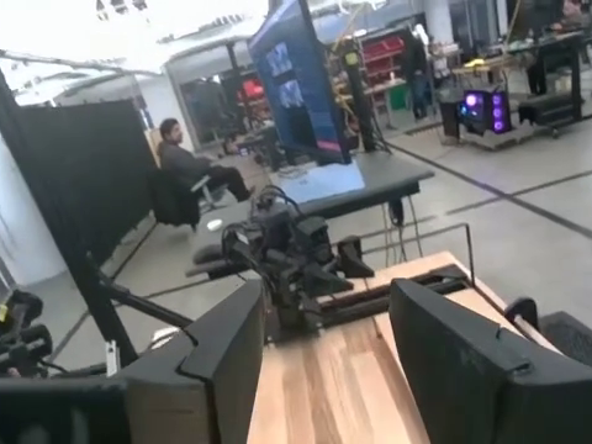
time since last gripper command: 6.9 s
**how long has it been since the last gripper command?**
6.9 s

**What distance separates the spot at pixel (370, 47) from the camera?**
~16.6ft.

**Depth reading at the table at (318, 184)?**
~4.4ft.

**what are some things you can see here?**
a monitor, black robot arms, a wooden tabletop, a seated person, a computer with purple lights

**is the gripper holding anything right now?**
no, the gripper's jaws are open and empty.

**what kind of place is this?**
a workshop or robotics lab

**Nearer to camera: the spot at pixel (391, 47), or the spot at pixel (575, 65)?**
The spot at pixel (575, 65).

**depth of the spot at pixel (194, 68)**
~16.3ft.

